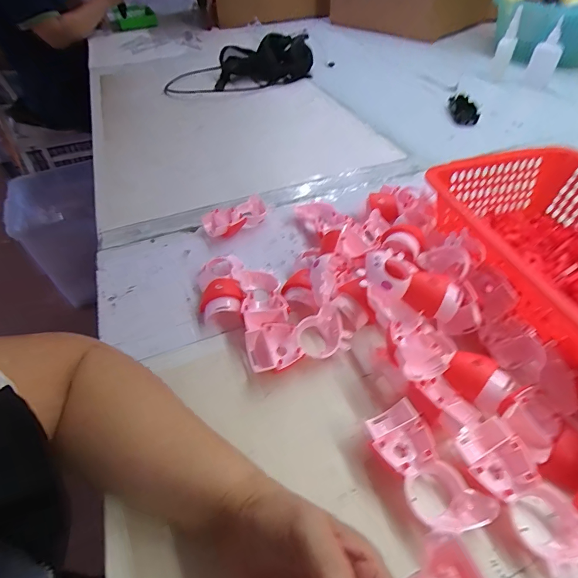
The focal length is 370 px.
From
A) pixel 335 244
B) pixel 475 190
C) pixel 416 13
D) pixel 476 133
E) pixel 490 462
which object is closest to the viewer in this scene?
pixel 490 462

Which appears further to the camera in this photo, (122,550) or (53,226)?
(53,226)

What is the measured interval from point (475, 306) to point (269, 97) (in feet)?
2.559

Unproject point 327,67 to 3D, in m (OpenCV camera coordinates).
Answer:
(0.108, -0.627, 1.042)

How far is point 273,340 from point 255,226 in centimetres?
21.8

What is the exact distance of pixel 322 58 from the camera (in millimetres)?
1063

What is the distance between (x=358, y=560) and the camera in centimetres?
21.3

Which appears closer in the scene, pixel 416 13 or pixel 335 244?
pixel 335 244

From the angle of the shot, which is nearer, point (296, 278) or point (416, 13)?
point (296, 278)

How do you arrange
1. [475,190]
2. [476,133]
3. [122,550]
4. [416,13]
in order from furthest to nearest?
[416,13] → [476,133] → [475,190] → [122,550]

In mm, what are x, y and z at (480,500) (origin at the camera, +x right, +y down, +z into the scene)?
(143, 158, 276)

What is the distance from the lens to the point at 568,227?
1.592 feet

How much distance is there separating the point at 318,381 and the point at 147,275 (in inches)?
10.68

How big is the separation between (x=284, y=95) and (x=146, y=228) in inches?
22.45

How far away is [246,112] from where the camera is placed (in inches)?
33.97

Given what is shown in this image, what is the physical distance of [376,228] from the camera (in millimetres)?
509

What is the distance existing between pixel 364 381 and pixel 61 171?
161.8 cm

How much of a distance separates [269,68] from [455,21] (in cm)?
77.7

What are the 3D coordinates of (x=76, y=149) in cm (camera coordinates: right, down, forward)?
(-110.9, -72.6, 192.5)

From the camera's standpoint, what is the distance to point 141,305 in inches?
17.84

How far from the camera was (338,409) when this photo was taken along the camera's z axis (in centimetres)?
34.9

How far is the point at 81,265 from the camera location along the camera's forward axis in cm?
123.1

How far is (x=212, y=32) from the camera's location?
1416 mm
